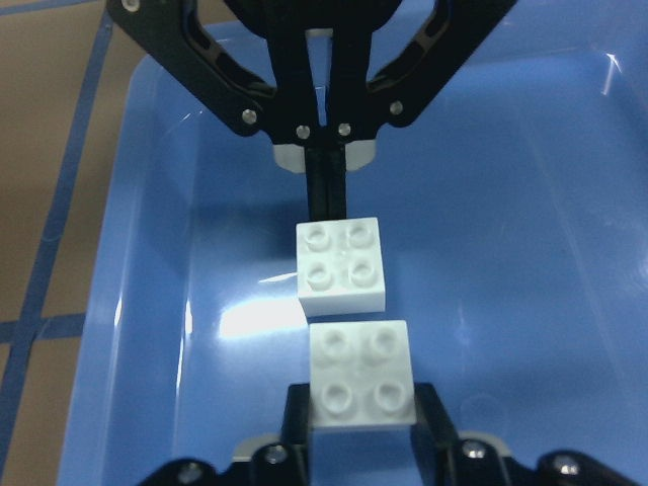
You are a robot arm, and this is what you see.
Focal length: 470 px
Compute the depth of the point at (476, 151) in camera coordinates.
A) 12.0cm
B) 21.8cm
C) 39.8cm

B

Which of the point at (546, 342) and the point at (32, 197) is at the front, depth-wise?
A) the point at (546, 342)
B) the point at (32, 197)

A

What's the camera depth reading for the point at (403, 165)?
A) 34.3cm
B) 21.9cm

B

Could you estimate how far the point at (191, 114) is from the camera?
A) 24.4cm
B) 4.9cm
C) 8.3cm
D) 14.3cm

A

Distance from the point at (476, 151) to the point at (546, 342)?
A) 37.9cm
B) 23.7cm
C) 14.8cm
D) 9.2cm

D

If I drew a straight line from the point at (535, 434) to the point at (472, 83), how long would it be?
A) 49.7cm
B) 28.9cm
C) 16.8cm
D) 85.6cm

C

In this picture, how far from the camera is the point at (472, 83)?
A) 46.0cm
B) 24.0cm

B

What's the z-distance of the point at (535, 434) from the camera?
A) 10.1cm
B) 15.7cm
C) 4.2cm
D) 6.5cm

B

